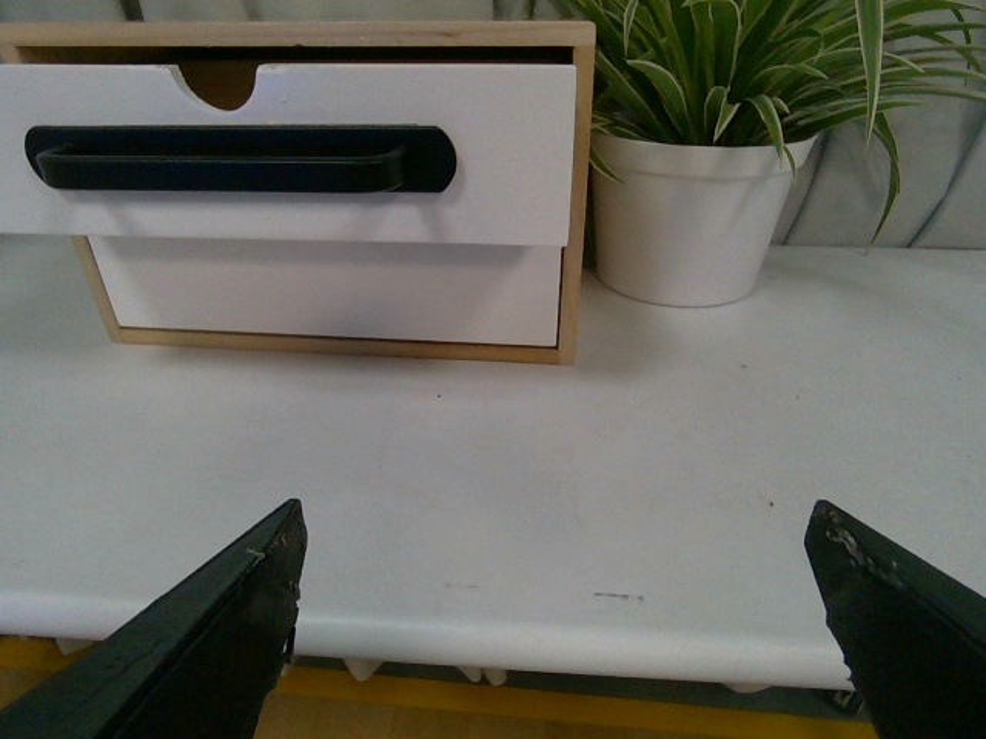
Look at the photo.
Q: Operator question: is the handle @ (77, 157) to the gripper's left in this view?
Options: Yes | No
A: Yes
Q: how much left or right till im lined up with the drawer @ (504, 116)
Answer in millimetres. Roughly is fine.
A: left 4 millimeters
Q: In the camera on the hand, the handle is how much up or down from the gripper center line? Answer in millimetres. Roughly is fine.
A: up 16 millimeters
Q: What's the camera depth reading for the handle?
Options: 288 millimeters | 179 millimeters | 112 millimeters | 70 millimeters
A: 288 millimeters
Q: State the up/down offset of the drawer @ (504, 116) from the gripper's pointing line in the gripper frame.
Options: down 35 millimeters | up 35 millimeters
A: up 35 millimeters
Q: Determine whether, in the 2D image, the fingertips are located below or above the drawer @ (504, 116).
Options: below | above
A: below
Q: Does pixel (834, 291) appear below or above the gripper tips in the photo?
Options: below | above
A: above
